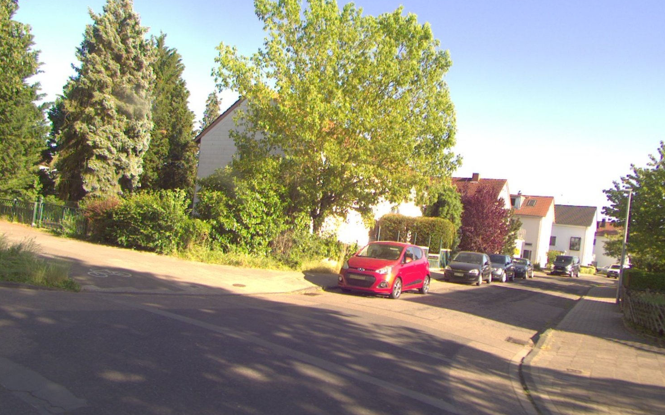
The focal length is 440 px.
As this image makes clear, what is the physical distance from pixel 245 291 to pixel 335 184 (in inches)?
244

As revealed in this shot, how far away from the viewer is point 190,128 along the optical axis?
42886 mm

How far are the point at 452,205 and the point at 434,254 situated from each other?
3.89 meters

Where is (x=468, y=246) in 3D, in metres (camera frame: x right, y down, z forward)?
(9.95, 2.79, 32.49)

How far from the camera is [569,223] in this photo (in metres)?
67.4

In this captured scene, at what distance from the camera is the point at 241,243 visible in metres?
14.7

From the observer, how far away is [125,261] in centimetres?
1173

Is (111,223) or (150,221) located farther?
(111,223)

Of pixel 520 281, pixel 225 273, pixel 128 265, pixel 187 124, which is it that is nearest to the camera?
pixel 128 265

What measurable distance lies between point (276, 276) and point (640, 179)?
22275 mm

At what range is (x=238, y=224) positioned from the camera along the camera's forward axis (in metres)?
14.8

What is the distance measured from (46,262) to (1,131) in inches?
685

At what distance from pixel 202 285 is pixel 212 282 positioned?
50cm

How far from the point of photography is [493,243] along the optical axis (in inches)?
1300

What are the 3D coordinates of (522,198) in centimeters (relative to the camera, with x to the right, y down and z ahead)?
(2461, -107, 5786)

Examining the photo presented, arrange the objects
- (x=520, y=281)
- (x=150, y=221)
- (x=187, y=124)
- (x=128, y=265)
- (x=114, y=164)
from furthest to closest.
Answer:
(x=187, y=124), (x=114, y=164), (x=520, y=281), (x=150, y=221), (x=128, y=265)

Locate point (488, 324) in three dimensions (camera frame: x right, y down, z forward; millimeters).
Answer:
(3526, 2542, 9891)

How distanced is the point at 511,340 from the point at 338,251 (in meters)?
8.83

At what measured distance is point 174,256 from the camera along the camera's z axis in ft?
44.8

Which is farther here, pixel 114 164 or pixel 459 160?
pixel 114 164

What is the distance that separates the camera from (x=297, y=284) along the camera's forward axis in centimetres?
1200

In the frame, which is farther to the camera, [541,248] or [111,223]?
[541,248]

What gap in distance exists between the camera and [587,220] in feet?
220
